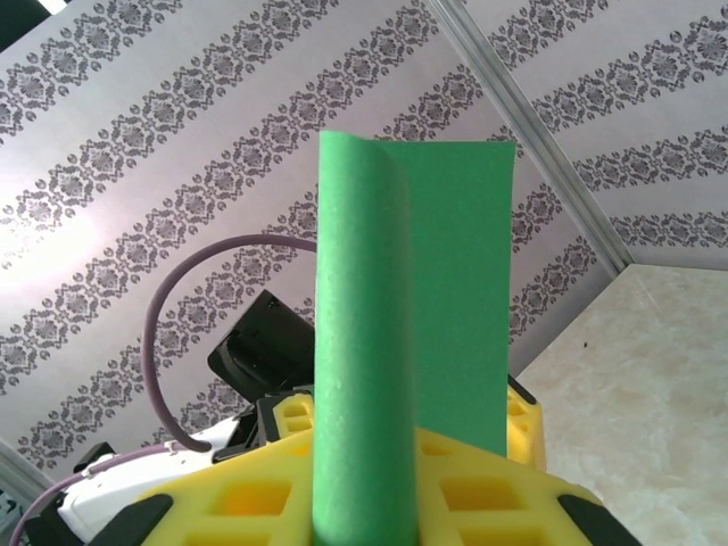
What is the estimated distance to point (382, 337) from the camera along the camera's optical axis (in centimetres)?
6.3

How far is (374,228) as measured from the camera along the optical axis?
0.07 meters

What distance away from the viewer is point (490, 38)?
781mm

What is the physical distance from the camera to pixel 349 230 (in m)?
0.07

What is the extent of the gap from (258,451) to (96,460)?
467mm

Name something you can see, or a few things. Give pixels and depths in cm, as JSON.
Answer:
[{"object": "sheet", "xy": [364, 342], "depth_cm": 6.3}]

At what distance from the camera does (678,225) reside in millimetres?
712

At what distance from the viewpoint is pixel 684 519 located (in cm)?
46.4

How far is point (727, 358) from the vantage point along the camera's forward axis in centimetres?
57.5

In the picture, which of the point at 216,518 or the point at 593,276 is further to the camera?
the point at 593,276

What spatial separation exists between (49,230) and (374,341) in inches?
30.63

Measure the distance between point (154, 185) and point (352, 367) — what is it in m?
0.73

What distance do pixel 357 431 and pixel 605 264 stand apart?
96.4 centimetres

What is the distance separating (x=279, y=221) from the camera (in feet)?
2.44

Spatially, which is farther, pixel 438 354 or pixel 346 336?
pixel 438 354

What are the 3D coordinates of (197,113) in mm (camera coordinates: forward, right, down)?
(703, -264, -260)

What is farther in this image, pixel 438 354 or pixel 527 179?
pixel 527 179

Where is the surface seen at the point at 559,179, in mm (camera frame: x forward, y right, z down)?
(840, 367, -186)
